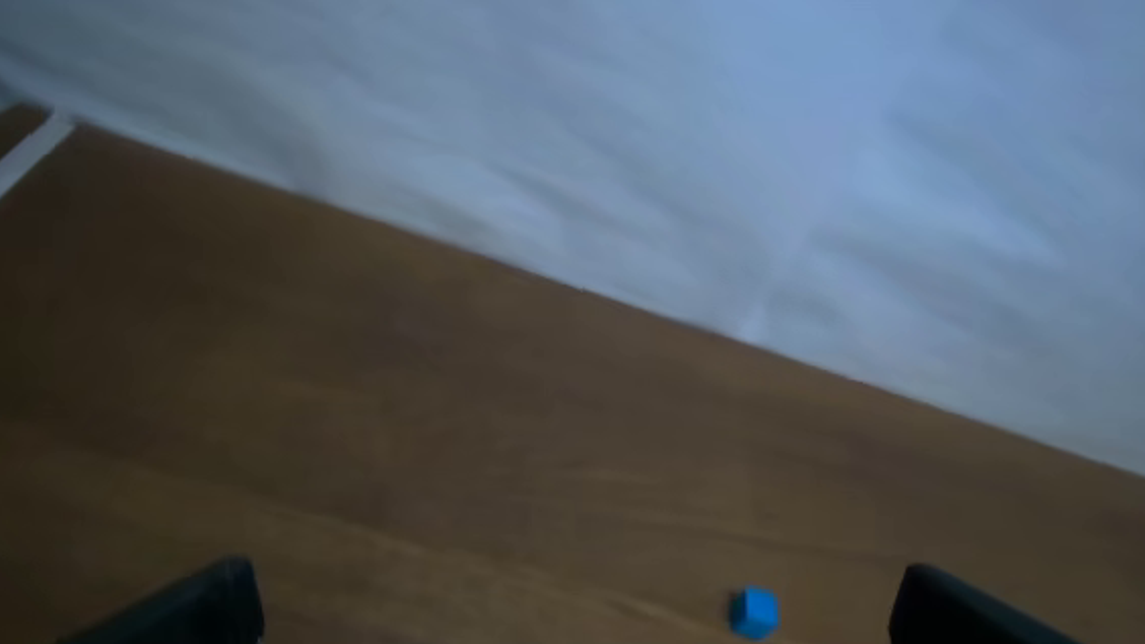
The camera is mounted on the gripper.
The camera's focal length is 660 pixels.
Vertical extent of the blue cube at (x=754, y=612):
2.6 cm
